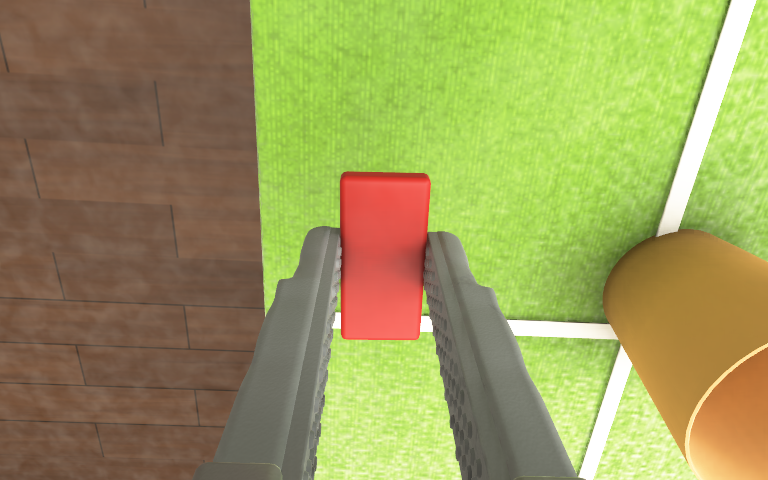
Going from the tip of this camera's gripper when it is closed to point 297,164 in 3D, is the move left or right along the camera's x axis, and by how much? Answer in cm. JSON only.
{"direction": "left", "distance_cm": 3.9}

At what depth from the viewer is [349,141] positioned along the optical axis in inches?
8.79

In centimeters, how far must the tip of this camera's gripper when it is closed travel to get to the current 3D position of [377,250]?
1.0

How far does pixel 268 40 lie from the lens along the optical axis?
8.06 inches

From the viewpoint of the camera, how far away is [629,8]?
0.20 metres

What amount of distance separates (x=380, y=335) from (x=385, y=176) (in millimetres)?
57

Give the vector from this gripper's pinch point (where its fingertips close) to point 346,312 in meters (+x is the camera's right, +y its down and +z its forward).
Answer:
(-0.012, 0.021, 0.000)

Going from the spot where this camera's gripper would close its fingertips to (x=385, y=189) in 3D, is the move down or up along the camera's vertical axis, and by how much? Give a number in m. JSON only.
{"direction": "up", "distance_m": 0.019}

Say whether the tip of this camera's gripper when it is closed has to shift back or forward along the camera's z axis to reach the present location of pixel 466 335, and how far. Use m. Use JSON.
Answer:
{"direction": "back", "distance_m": 0.058}

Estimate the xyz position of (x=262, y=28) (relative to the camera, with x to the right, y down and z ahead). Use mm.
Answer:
(-50, -87, 203)

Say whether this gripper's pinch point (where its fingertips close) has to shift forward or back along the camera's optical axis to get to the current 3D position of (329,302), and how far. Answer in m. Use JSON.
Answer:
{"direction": "back", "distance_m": 0.047}

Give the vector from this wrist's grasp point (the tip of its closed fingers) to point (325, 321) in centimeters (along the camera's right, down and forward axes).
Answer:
(-1.3, 1.5, -5.5)

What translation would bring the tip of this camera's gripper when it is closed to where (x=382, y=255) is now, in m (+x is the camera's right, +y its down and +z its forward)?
(0.000, 0.001, -0.009)

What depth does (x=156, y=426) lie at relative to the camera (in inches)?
49.07

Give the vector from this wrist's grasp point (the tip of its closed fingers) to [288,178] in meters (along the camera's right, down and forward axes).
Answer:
(-0.044, -0.033, 0.062)

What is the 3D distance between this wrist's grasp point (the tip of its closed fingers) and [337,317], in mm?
102

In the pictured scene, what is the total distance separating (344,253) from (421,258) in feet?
0.08

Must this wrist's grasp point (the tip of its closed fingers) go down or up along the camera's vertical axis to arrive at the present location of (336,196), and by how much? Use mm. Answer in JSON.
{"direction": "up", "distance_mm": 25}

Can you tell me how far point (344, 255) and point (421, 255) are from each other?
2.5 cm

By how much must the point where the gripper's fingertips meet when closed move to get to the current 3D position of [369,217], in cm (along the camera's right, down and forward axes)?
(-0.4, -1.1, -1.4)
